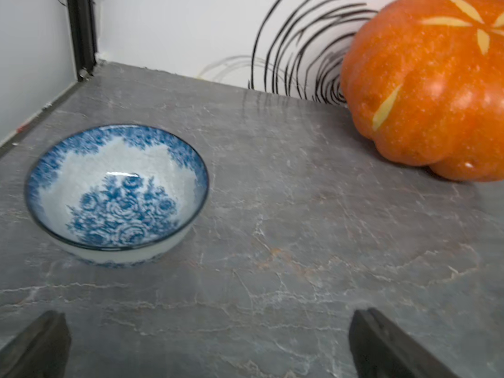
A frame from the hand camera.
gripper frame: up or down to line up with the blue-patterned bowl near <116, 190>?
down

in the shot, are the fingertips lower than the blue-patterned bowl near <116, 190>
yes

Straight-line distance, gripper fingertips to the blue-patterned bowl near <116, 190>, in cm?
17.4 cm

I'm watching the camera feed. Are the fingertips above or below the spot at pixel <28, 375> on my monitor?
above

